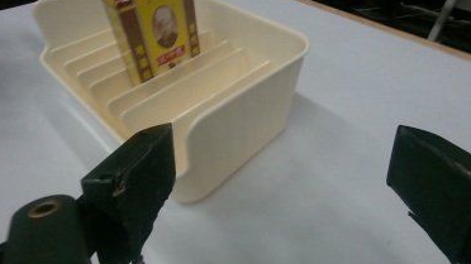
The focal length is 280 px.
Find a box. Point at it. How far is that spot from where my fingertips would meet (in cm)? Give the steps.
Where the fingertips would meet: at (275, 143), depth ≈ 11.2 cm
Box: at (148, 5), depth ≈ 18.5 cm
Forward = object depth − fingertip depth = 18.5 − 11.2 = 7.3 cm
Right of the fingertips ≈ -8.0 cm
Down from the fingertips ≈ -8.9 cm
Straight-line distance = √(forward² + right² + down²) = √(7.3² + (-8.0)² + (-8.9)²) = 14.0 cm
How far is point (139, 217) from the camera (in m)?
0.069
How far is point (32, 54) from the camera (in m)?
0.358
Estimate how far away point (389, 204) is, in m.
0.217
